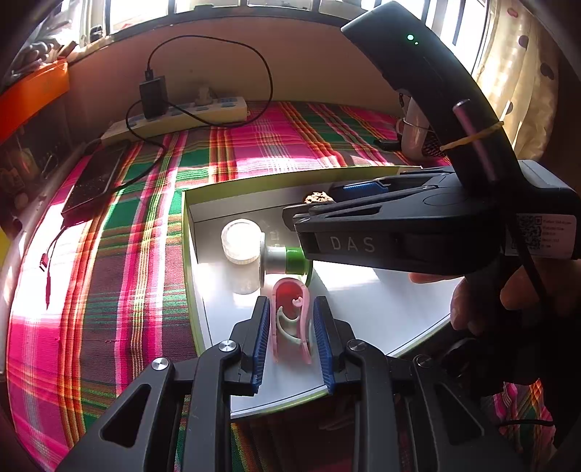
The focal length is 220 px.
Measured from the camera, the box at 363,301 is 0.145 m away.
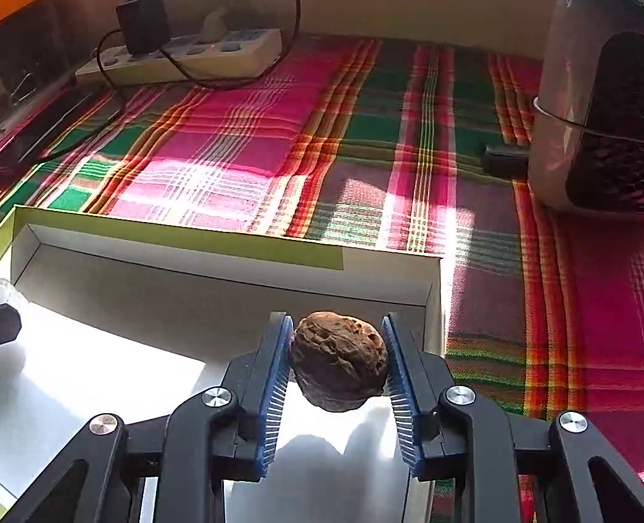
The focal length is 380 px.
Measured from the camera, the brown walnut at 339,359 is 0.096 m away.
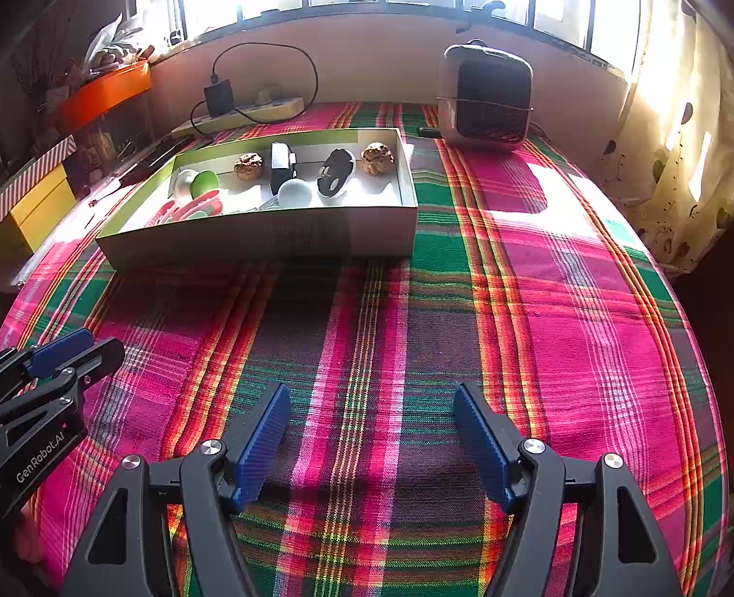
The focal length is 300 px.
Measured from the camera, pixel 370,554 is 0.077 m away.
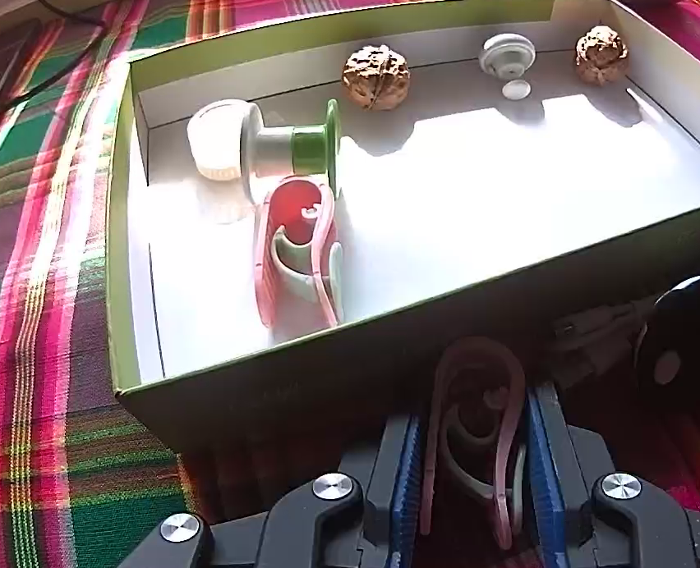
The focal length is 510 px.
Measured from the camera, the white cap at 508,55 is 0.199 m away.
